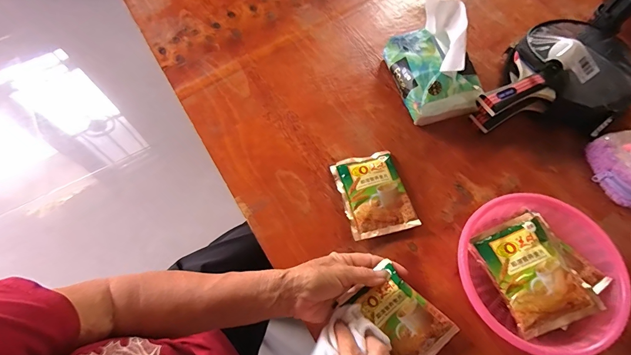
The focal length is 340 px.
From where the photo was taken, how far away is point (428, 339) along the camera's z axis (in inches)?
15.02

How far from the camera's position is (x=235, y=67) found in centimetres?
55.6

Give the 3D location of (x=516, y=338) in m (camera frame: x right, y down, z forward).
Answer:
(0.208, 0.168, 0.362)

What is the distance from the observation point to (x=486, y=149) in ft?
1.624

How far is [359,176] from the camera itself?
0.462 metres

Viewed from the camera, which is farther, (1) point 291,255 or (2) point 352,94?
(2) point 352,94

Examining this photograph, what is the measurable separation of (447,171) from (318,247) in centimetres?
20.8

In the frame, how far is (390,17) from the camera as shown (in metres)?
0.607

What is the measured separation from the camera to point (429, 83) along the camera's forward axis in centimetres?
47.4

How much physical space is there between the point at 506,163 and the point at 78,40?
149.1 centimetres

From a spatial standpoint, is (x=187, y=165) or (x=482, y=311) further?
(x=187, y=165)

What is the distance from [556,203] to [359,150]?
246 mm

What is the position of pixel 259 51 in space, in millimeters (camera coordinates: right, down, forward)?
(-93, -209, 566)

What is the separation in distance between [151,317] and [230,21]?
496 mm

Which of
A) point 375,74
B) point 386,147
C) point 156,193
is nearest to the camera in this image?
point 386,147

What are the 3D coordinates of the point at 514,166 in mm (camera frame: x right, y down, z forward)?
(276, -16, 486)

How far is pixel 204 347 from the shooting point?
42.0 centimetres

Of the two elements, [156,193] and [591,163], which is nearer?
[591,163]

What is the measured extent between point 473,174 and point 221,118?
0.372 metres

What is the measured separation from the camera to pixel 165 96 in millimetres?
1187

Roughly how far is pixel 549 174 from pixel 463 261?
0.669ft

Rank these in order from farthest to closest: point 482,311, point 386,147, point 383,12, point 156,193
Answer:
1. point 156,193
2. point 383,12
3. point 386,147
4. point 482,311

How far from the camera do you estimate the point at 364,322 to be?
371mm
